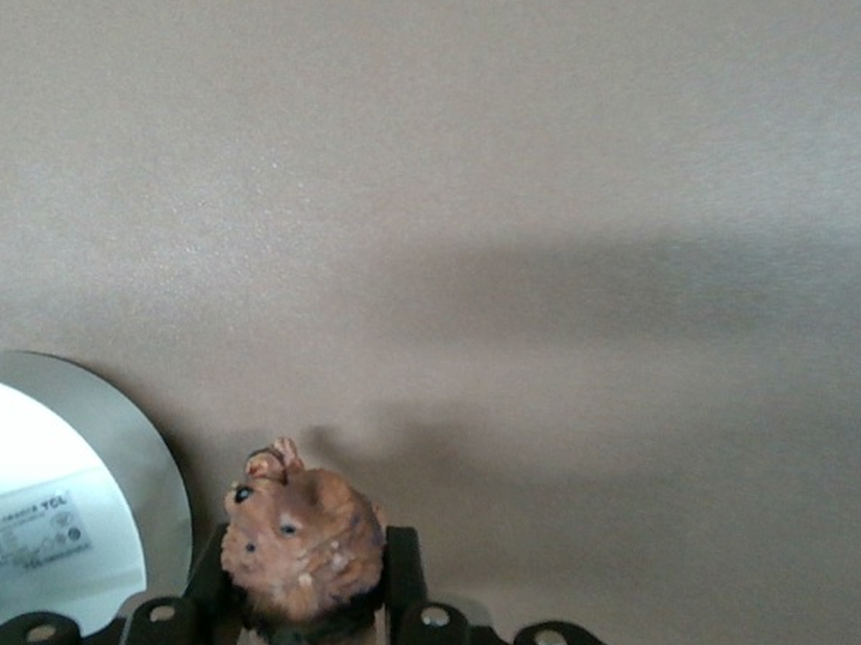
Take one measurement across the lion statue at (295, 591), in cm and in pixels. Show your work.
Real size ~ 2.7 cm
Endpoints: (242, 592), (376, 590)
Size in pixels = sqrt((376 - 242)**2 + (592 - 590)**2) = 134 px
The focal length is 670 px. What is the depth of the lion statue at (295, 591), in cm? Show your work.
Depth = focal length * real size / size in pixels = 670 * 2.7 / 134 = 13.5 cm
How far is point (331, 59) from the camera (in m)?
0.195
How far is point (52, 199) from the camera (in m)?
0.207
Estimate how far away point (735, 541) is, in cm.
19.9
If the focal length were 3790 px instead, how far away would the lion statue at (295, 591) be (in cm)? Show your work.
Depth = focal length * real size / size in pixels = 3790 * 2.7 / 134 = 76.4 cm
